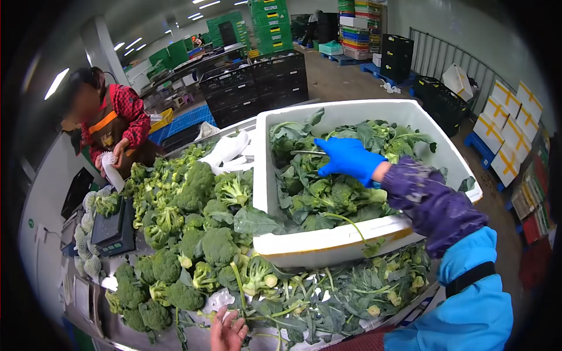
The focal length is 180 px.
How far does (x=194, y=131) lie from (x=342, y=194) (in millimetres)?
1719

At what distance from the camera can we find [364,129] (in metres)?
0.40

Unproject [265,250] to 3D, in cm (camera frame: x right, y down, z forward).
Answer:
(-3.6, 12.3, 29.4)

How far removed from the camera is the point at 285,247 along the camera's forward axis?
0.29 meters

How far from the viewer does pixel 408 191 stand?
23.2 centimetres

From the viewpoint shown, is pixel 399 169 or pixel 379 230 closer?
pixel 399 169

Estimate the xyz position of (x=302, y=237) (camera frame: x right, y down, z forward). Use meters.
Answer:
(0.027, 0.100, 0.296)

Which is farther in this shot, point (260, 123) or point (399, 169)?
point (260, 123)

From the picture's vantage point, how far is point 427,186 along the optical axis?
0.687 feet

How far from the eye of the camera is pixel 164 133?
2.25m

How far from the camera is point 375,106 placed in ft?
1.76

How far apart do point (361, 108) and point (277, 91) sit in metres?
1.59

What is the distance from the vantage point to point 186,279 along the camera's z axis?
0.43m

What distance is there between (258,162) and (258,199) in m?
0.11

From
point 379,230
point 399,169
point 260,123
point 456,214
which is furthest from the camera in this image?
point 260,123

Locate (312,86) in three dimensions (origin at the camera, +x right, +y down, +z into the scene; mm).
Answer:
(432, -1536, 2709)

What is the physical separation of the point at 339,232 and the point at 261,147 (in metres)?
0.28

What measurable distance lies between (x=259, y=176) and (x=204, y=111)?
8.300ft

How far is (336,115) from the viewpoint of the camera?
55.8 centimetres

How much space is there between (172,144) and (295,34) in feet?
16.97

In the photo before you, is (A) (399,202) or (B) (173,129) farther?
(B) (173,129)

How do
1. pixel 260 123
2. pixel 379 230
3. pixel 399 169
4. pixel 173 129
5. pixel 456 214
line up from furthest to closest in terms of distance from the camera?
pixel 173 129 > pixel 260 123 > pixel 379 230 > pixel 399 169 > pixel 456 214

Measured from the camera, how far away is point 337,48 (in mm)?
2922
